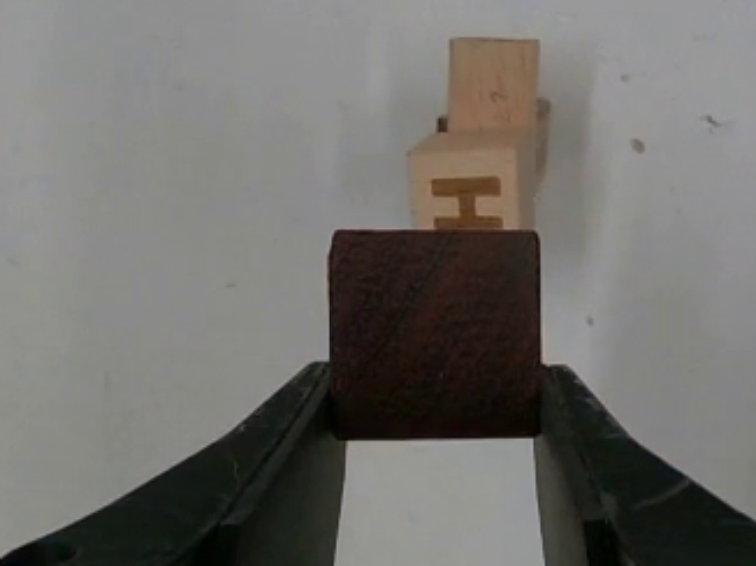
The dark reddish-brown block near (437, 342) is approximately 1.1 in in width.
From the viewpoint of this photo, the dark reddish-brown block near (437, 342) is 4.9 in away.
